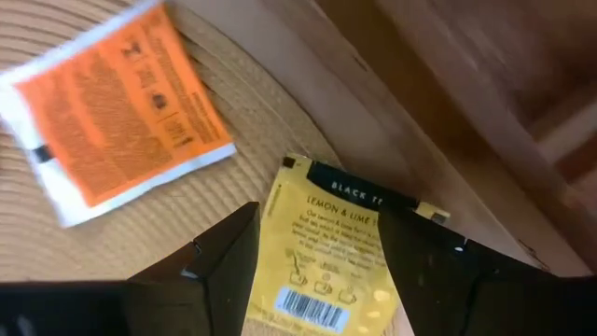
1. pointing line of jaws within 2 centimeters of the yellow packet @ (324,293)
nope
